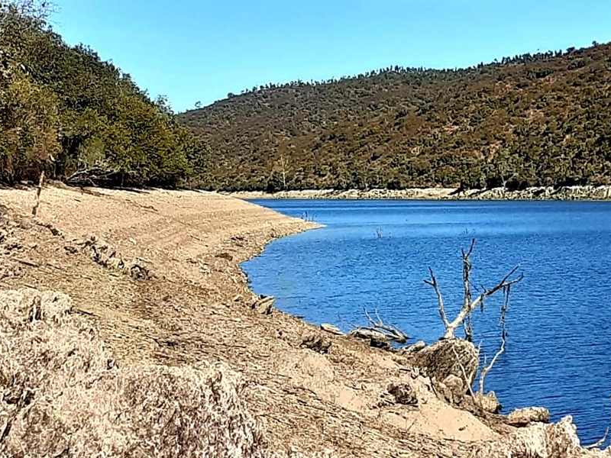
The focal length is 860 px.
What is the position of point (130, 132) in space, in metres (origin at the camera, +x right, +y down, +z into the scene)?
(-9.85, -5.46, 48.55)

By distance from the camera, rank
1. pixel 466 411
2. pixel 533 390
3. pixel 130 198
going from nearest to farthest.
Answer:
pixel 466 411 → pixel 533 390 → pixel 130 198

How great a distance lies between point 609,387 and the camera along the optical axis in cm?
1339

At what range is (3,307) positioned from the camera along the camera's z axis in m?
4.87

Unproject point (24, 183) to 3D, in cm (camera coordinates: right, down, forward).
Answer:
(-991, -160, 3032)

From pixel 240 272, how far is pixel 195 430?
2314 cm

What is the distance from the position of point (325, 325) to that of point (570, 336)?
528 centimetres

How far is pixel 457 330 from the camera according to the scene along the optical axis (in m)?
17.5

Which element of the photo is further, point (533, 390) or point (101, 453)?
point (533, 390)

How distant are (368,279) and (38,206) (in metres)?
10.1

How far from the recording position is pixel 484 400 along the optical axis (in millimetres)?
11350

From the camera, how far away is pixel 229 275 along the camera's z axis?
80.8 feet

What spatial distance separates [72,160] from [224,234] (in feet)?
26.7

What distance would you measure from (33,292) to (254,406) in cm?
233

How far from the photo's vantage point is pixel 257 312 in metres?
15.4

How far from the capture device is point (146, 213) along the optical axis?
34.0 meters

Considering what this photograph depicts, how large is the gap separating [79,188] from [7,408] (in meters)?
34.6

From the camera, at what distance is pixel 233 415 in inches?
145

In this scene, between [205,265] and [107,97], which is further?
[107,97]

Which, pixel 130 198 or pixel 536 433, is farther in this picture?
pixel 130 198

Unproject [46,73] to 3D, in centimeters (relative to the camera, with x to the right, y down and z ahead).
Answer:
(-1255, -755, 4181)

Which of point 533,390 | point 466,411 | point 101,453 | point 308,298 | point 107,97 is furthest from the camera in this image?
point 107,97

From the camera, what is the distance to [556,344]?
54.1 feet
